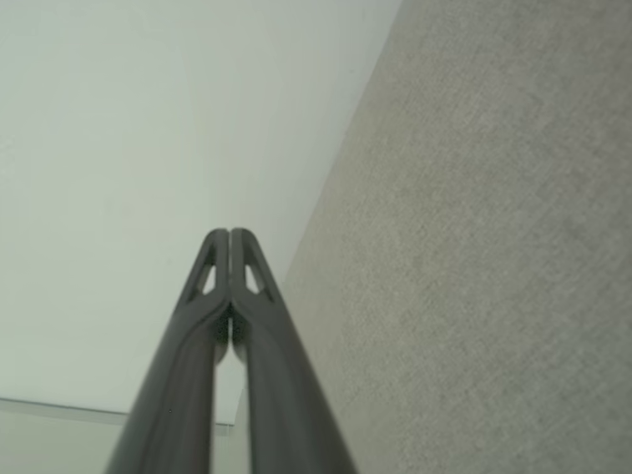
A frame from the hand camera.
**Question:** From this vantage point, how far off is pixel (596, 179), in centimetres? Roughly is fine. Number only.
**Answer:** 17

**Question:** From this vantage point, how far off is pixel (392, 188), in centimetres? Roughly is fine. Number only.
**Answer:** 30

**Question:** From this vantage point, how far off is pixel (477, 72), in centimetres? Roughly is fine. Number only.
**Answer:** 23

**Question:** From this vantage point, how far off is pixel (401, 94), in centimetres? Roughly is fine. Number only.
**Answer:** 31

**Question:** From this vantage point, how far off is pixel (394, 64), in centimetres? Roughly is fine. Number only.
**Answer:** 33

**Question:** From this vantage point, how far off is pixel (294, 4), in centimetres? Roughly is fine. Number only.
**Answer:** 51

